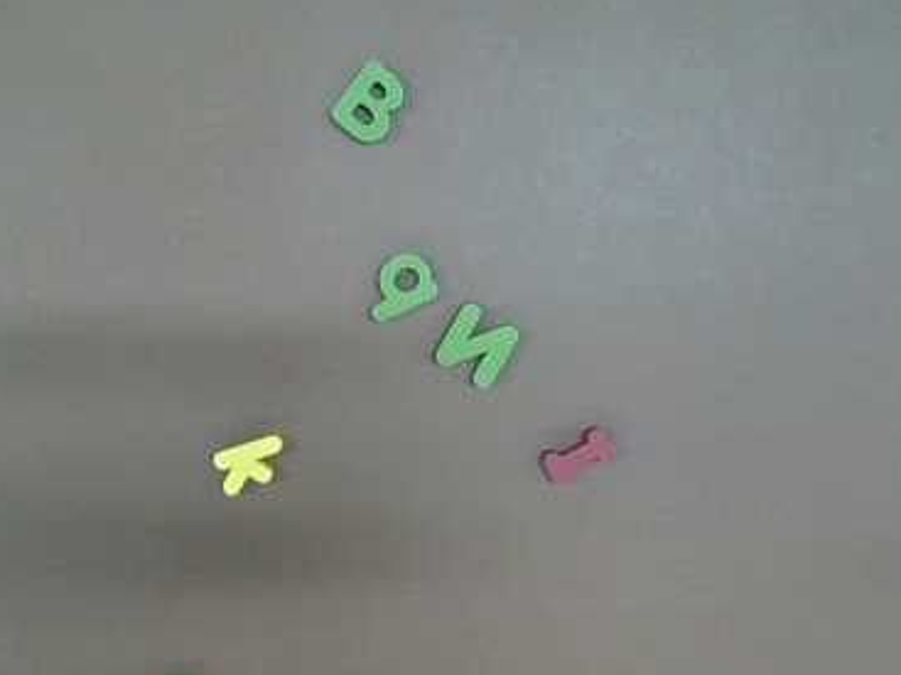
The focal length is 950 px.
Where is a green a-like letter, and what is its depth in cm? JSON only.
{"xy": [374, 94], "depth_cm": 42.3}
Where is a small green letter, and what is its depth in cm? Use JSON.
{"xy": [401, 300], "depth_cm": 43.9}
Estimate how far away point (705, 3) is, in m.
0.41
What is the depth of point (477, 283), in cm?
44.2
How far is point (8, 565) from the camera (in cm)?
47.5
